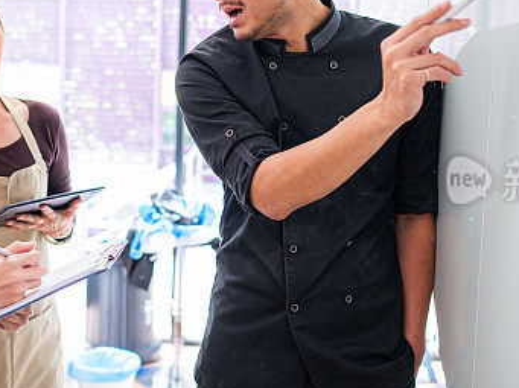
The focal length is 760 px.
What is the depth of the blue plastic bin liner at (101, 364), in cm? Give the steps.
Edge pixels: (69, 365), (141, 365)
True span ≈ 32.1 cm
Span in pixels = 141 − 69 = 72 px
Depth = focal length × true span ÷ span in pixels = 760 × 32.1 ÷ 72 = 338.8 cm
